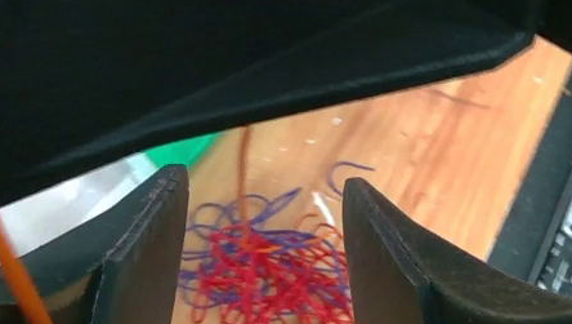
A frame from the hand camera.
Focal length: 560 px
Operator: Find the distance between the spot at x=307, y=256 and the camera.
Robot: 15.3 inches
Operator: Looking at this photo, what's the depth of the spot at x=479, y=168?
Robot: 16.4 inches
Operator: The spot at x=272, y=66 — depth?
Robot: 2.8 inches
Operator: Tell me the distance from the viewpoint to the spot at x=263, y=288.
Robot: 14.9 inches
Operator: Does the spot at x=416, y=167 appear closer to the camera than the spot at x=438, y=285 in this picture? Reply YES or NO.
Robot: NO
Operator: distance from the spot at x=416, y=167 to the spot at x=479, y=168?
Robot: 1.8 inches
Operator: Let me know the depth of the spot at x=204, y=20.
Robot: 2.5 inches
